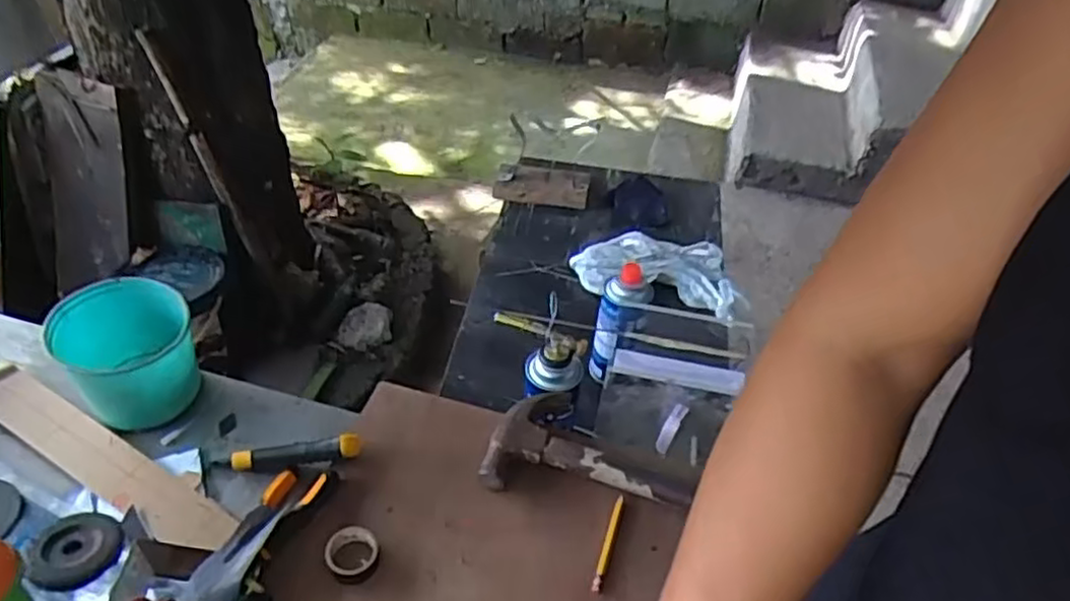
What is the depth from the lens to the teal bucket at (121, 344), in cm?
74.1
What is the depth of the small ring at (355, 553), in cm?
63.2
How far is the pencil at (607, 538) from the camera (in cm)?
66.7
